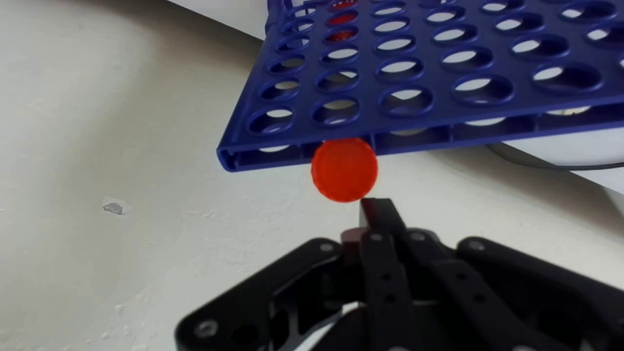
What is the depth value of pixel (81, 91)? Reply in plain English.
315 millimeters from the camera.
What is the depth value of pixel (313, 325)? Reply in plain English.
116 millimeters from the camera.
What is the depth value of pixel (546, 283)? Reply in plain English.
101 millimeters from the camera.
What is the depth value of pixel (336, 90)? Reply in plain English.
194 millimeters from the camera.
What is the depth value of pixel (574, 240)? Reply in plain English.
523 millimeters from the camera.
What is the depth value of pixel (596, 241)? Reply in plain English.
549 millimeters from the camera.
